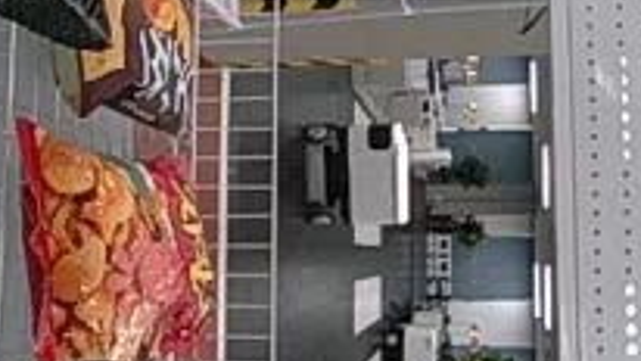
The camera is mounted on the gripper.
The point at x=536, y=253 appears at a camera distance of 12.33 meters.
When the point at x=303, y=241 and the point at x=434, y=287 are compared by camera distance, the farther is the point at x=434, y=287.
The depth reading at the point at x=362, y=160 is 4.80 meters.
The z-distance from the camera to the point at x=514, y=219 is 12.50 meters.
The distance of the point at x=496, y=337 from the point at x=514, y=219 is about 2.25 meters.
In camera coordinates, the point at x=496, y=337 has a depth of 12.35 meters.
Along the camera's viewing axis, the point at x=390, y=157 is 4.71 meters out.
